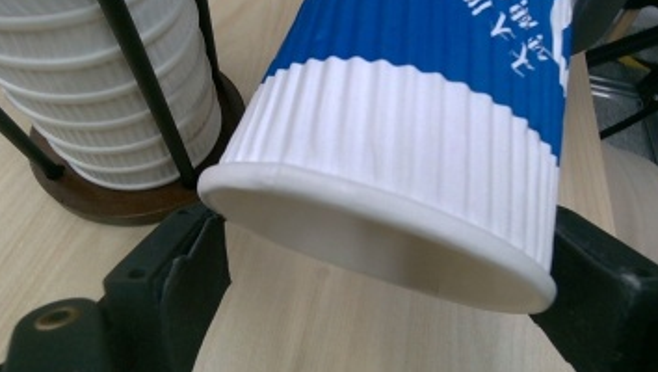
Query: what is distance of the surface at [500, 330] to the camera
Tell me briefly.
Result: 18.3 cm or so.
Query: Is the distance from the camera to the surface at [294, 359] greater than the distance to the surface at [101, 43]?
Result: yes
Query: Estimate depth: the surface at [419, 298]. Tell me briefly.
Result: Approximately 18.7 cm.
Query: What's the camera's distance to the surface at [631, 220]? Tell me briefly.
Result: Depth: 28.3 cm.
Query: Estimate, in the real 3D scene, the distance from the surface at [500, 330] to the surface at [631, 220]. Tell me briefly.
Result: Roughly 17.3 cm.
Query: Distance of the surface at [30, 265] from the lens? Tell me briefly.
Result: Estimated at 17.8 cm.
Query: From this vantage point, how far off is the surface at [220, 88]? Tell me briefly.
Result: Around 22.6 cm.
